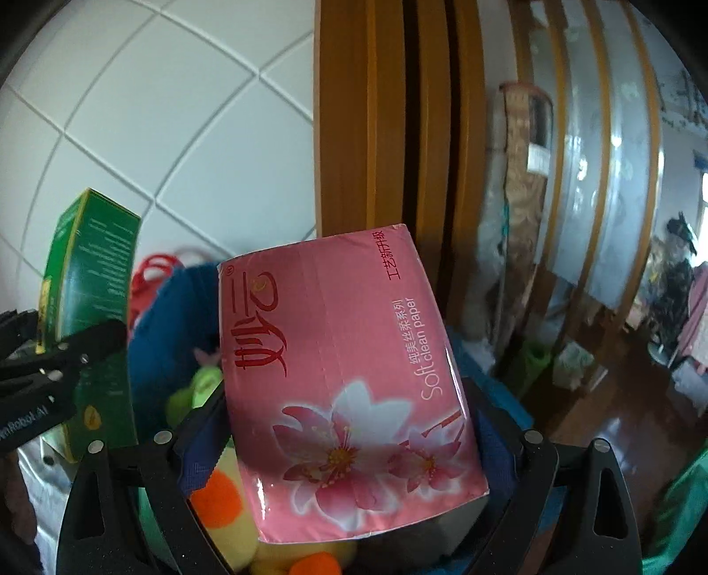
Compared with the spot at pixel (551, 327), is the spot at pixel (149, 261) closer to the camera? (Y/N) Y.
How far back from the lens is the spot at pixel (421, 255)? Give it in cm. Its depth is about 74.6 cm.
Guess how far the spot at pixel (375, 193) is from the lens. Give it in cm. Close to 61.1 cm.
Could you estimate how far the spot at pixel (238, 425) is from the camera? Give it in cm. Close to 8.6 cm.
